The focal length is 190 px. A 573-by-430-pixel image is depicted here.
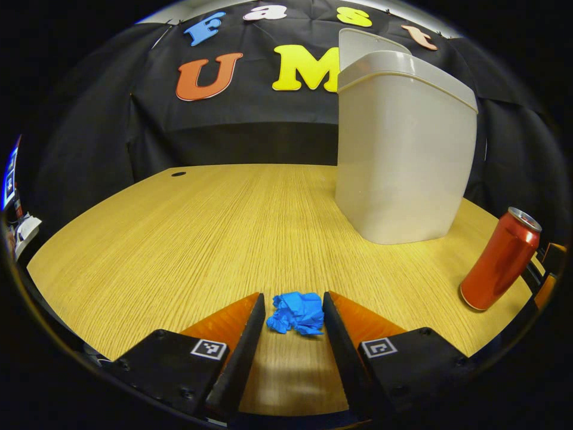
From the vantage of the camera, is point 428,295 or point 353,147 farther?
point 353,147

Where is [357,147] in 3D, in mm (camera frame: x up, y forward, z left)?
(100, 221, -91)

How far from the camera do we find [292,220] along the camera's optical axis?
277mm

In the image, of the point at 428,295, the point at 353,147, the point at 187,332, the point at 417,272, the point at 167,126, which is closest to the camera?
the point at 187,332

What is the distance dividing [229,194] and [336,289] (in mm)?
291

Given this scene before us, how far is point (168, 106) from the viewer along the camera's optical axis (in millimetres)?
542

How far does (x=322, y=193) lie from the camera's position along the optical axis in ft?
1.262

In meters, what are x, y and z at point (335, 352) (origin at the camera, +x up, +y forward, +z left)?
(-0.097, 0.087, -0.029)

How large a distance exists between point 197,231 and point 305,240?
0.146m

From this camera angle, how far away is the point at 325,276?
0.574 ft

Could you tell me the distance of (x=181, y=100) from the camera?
0.535m

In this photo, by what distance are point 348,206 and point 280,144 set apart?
0.444 metres

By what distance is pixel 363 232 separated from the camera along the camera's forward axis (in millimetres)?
235

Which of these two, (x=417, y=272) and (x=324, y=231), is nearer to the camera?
(x=417, y=272)

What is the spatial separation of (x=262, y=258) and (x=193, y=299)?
8.8 cm

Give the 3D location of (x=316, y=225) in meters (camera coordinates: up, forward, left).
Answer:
(-0.017, 0.265, -0.042)

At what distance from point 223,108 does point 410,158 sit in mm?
653

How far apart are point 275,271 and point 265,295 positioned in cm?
3.4

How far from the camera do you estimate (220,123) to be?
1.921 feet

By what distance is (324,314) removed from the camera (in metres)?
0.124

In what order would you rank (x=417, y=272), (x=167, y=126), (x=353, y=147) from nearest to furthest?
(x=417, y=272), (x=353, y=147), (x=167, y=126)

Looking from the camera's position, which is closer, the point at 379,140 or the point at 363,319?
the point at 363,319

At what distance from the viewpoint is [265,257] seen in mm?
200
